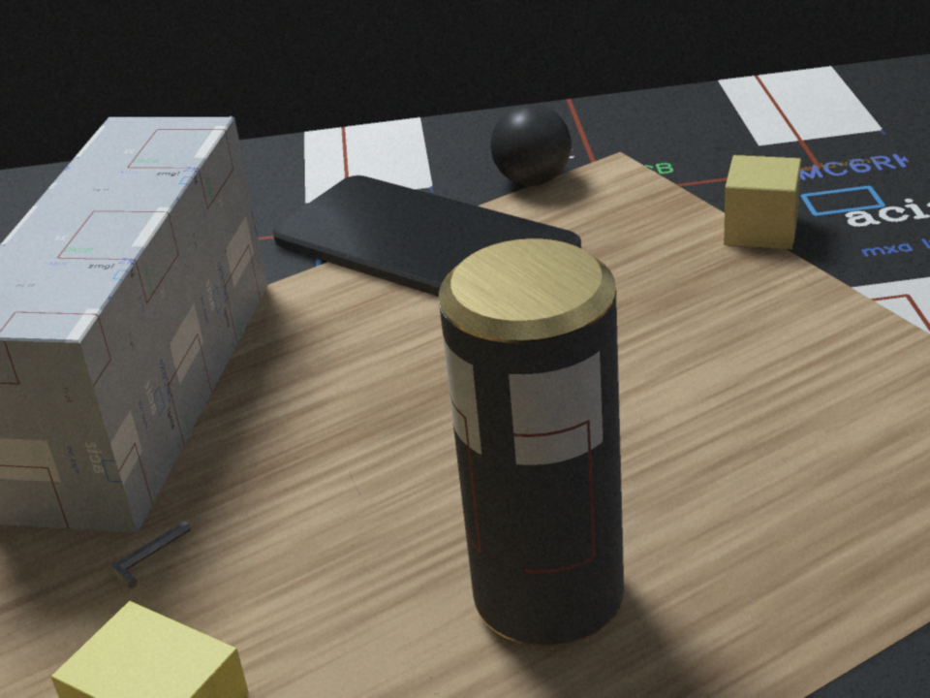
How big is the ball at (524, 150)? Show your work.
True size ≈ 4.2 cm
Opposite edges: (502, 173), (559, 116)
Size in pixels = √((559 − 502)² + (173 − 116)²) = 81 px
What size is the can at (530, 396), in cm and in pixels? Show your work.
True size ≈ 13.8 cm
Opposite edges: (526, 240), (537, 645)
Size in pixels = √((537 − 526)² + (645 − 240)²) = 405 px
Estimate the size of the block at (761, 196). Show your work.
True size ≈ 4.4 cm
Opposite edges: (758, 246), (764, 157)
Size in pixels = √((764 − 758)² + (246 − 157)²) = 89 px
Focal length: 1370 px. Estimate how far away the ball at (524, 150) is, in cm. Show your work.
Distance from the camera = focal length × true size / size in pixels = 1370 × 4.2 / 81 = 71.0 cm
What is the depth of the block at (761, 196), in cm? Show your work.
Distance from the camera = focal length × true size / size in pixels = 1370 × 4.4 / 89 = 67.7 cm
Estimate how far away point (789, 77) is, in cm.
81.4
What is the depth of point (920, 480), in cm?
51.6
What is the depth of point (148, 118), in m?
0.623
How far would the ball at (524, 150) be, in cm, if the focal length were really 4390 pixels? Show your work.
Distance from the camera = focal length × true size / size in pixels = 4390 × 4.2 / 81 = 227.6 cm
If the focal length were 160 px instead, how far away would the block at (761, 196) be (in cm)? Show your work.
Distance from the camera = focal length × true size / size in pixels = 160 × 4.4 / 89 = 7.9 cm
